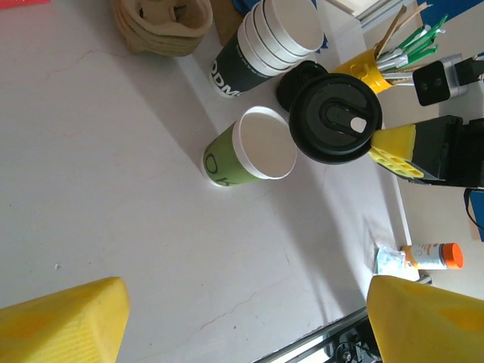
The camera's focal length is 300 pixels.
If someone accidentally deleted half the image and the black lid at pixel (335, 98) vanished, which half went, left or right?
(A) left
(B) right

B

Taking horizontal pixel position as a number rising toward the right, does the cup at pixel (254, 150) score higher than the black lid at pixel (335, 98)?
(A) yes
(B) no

B

